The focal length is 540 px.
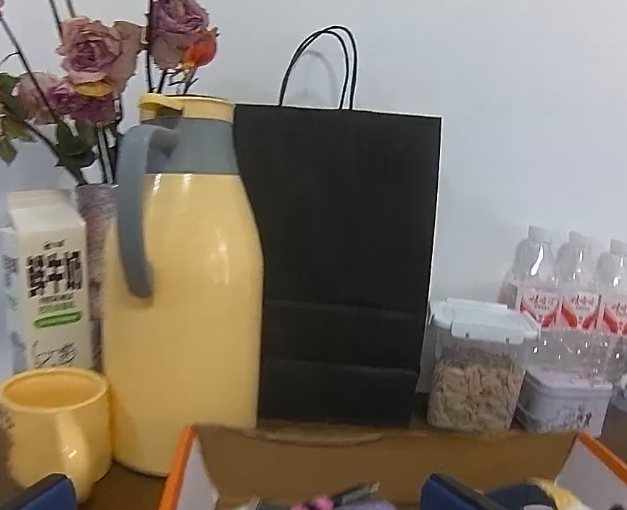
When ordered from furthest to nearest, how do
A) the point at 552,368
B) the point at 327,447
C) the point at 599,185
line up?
1. the point at 599,185
2. the point at 552,368
3. the point at 327,447

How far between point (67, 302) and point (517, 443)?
43.3cm

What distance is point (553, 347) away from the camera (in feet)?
2.046

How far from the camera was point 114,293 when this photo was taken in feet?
1.340

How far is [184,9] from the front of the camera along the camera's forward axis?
44.9cm

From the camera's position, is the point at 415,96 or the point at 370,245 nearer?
the point at 370,245

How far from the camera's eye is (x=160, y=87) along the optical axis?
1.601 feet

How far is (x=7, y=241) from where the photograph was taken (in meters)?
0.478

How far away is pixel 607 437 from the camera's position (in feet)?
1.823

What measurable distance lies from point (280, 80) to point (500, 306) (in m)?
0.375

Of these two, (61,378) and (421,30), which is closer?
(61,378)

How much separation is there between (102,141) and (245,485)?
35.9 cm

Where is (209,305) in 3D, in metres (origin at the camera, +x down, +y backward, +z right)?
(0.039, -0.413, -0.081)

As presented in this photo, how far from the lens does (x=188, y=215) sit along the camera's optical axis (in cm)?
40.5

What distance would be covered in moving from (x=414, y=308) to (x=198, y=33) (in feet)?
1.097

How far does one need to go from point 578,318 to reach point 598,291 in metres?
0.051

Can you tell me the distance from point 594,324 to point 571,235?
0.379 feet

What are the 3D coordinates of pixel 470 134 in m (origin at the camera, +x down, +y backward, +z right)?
(-0.152, -0.643, 0.195)

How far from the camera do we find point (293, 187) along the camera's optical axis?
548 millimetres

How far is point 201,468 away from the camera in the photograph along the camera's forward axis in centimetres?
35.6

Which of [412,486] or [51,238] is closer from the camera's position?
[412,486]

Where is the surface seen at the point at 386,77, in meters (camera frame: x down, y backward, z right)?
(-0.217, -0.632, 0.091)

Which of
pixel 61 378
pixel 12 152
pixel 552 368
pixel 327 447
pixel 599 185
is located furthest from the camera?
pixel 599 185
